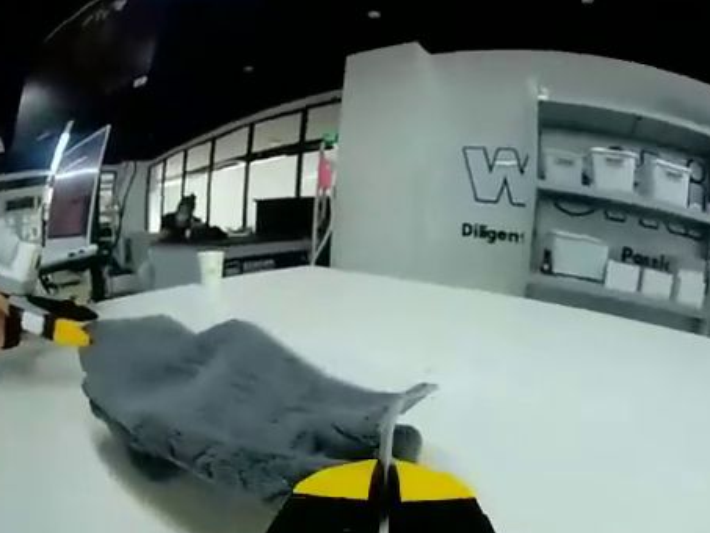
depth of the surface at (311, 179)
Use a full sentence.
Looking through the camera, the surface at (311, 179) is about 388.7 centimetres away.
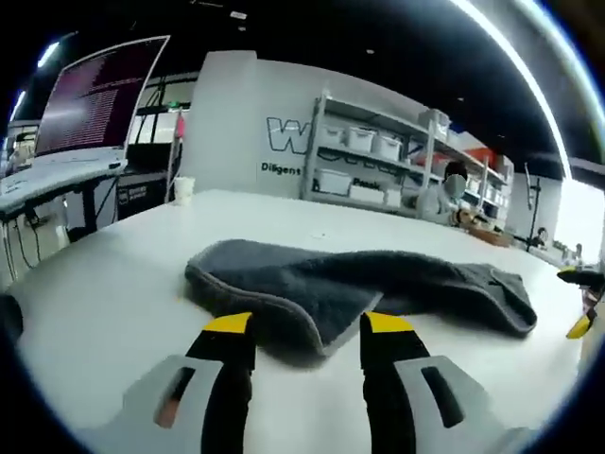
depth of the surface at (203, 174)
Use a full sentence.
Looking through the camera, the surface at (203, 174) is about 238.1 centimetres away.
